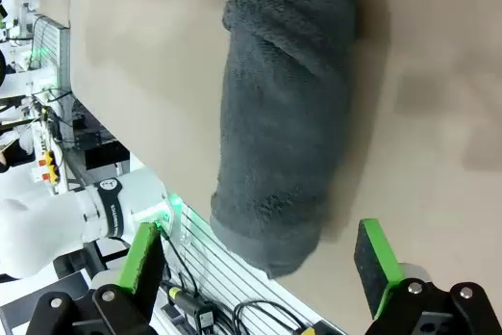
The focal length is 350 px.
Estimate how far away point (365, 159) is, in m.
0.23
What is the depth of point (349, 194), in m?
0.24
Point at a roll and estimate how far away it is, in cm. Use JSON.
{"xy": [284, 111], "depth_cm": 18.8}
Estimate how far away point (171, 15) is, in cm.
36.2
